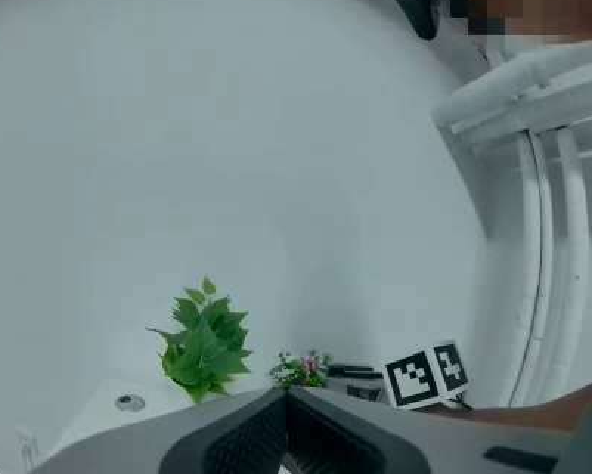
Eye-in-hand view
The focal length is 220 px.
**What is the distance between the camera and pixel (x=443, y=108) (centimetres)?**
93.0 centimetres, roughly.

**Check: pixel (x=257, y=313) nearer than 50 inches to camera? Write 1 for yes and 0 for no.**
1

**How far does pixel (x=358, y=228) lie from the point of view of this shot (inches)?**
Depth: 28.4 inches.

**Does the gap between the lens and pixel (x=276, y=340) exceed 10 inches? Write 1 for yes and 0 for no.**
1

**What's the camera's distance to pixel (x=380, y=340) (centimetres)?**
Close to 70.7 centimetres.

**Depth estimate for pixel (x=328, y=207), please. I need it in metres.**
0.691 metres or so.

